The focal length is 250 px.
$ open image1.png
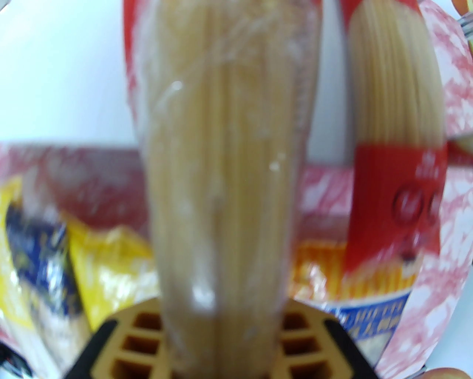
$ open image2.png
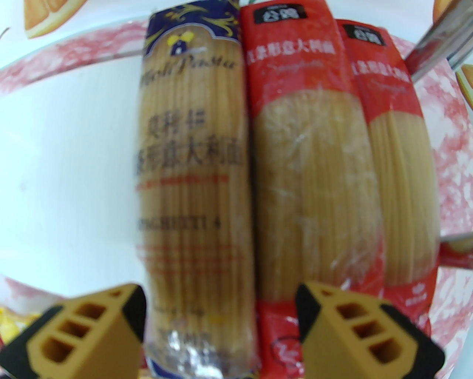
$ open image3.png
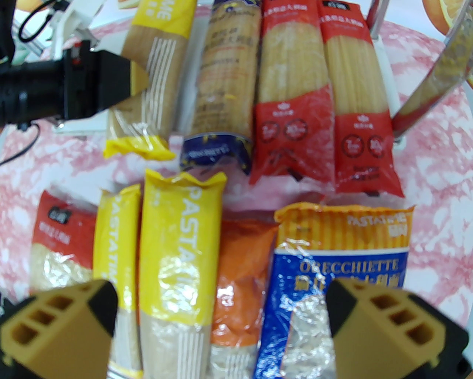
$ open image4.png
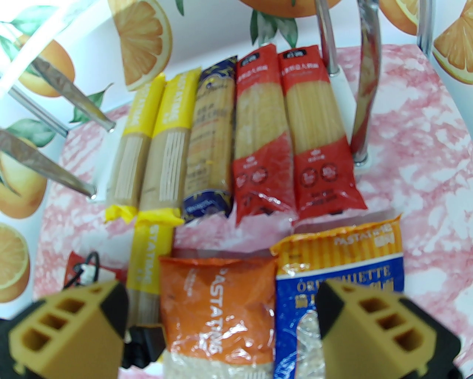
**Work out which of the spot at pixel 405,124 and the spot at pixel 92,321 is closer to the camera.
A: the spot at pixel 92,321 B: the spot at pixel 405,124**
A: the spot at pixel 92,321

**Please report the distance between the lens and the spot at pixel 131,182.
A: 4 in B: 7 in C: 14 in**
C: 14 in

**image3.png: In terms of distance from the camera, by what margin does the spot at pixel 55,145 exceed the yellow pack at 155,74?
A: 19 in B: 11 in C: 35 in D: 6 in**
D: 6 in

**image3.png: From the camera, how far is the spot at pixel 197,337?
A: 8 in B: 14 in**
A: 8 in

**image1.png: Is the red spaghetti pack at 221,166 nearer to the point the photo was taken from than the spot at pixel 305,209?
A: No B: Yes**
B: Yes

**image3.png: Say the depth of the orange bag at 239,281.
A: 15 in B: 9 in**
B: 9 in

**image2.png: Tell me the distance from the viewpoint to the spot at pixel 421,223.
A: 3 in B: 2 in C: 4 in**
C: 4 in

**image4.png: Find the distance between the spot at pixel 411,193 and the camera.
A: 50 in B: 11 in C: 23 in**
B: 11 in

